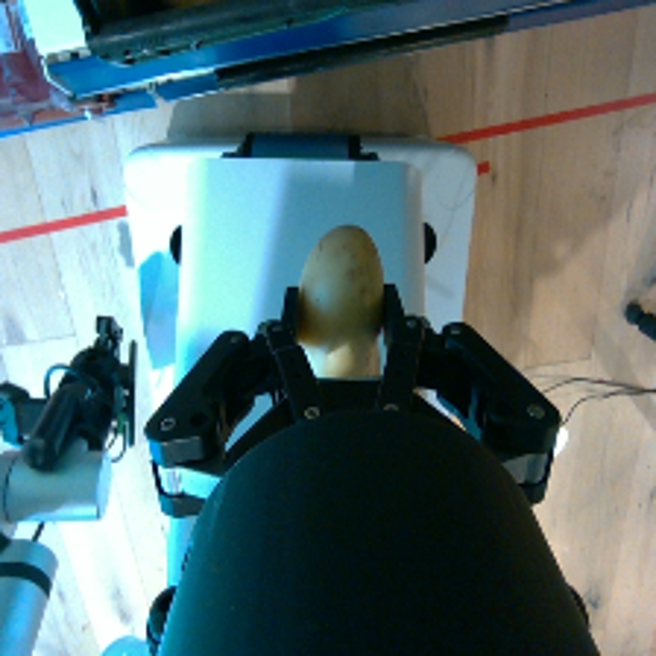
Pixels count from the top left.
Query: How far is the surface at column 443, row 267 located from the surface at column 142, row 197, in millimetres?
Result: About 500 mm.
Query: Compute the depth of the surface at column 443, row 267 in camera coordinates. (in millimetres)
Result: About 691 mm.
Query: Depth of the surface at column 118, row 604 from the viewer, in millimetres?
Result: About 1156 mm.
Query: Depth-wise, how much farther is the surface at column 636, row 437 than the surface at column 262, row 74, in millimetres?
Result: About 586 mm.
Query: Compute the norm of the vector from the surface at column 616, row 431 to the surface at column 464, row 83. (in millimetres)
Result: About 805 mm.
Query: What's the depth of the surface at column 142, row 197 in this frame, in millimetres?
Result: About 619 mm.
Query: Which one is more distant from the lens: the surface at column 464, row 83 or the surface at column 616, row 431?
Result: The surface at column 616, row 431.
